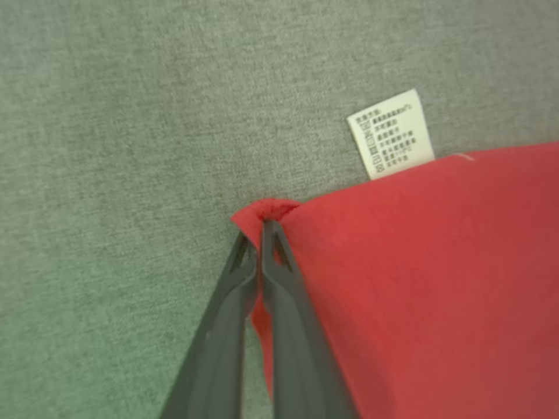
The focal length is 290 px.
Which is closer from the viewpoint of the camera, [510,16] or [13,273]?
[13,273]

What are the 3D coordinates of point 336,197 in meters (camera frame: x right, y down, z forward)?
(0.020, -0.004, 0.101)

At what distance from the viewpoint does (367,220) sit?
10.3 cm

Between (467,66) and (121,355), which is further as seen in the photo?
(467,66)

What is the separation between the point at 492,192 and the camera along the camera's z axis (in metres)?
0.12

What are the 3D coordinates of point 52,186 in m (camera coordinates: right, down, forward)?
(-0.069, -0.007, 0.079)

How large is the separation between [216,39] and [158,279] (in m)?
0.08

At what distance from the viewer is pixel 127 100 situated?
3.30 inches

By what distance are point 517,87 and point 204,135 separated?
126 mm

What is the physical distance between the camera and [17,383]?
79 mm

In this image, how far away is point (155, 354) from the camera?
0.09m

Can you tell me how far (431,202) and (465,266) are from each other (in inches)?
1.20

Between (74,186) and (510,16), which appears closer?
(74,186)

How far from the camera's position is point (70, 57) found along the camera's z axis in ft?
0.26

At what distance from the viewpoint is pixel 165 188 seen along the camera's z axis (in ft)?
0.29

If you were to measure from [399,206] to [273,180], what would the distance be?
1.89 inches

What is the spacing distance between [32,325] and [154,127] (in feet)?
0.24

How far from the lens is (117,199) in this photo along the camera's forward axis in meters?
0.08

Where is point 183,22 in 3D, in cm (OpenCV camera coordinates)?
(-3.0, -5.9, 8.7)

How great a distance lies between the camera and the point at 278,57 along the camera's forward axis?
0.10 meters

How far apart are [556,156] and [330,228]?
10.4 cm
